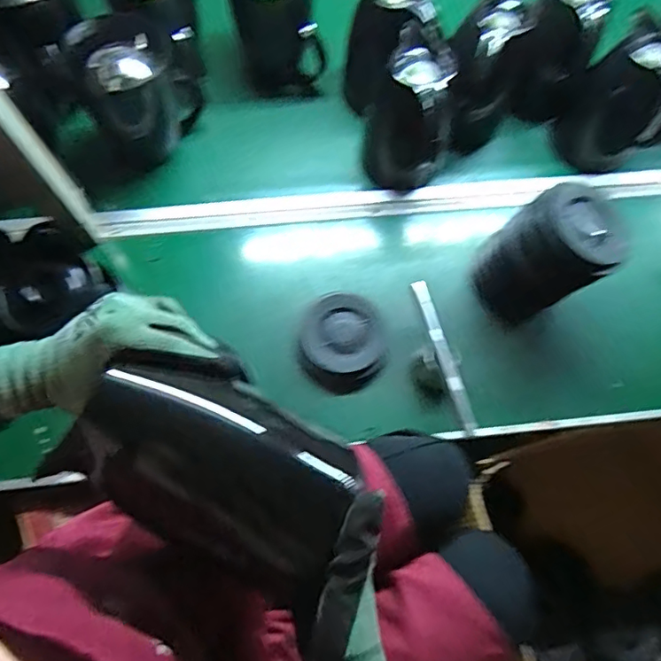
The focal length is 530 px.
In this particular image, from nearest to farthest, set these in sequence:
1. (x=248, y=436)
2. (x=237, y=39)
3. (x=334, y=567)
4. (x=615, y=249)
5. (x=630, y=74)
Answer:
1. (x=334, y=567)
2. (x=248, y=436)
3. (x=615, y=249)
4. (x=630, y=74)
5. (x=237, y=39)

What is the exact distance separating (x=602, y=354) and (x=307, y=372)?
39.2cm

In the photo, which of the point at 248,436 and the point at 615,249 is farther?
the point at 615,249

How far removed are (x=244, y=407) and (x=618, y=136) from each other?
0.676 meters

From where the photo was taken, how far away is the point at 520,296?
26.65 inches

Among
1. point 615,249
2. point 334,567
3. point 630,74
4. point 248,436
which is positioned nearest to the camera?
point 334,567

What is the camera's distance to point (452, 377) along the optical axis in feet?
2.081

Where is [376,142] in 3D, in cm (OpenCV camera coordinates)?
(6.3, -26.4, 72.4)

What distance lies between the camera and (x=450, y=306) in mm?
690

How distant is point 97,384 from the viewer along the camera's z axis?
355 mm

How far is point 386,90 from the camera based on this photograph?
2.284 feet

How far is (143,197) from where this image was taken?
75.4 cm

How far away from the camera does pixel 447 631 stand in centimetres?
52.2

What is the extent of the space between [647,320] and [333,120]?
1.723 feet

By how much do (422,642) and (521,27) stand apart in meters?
0.697

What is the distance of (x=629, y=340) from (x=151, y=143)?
72.9 centimetres

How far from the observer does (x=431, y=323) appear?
64.8 cm

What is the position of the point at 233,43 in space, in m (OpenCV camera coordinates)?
(-0.143, -0.422, 0.755)

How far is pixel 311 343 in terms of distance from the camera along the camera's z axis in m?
0.685

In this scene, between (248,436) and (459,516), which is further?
(459,516)

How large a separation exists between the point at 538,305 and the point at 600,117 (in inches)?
11.75

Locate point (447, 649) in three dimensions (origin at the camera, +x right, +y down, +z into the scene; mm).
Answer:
(112, 303, 516)

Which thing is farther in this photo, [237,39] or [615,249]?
[237,39]
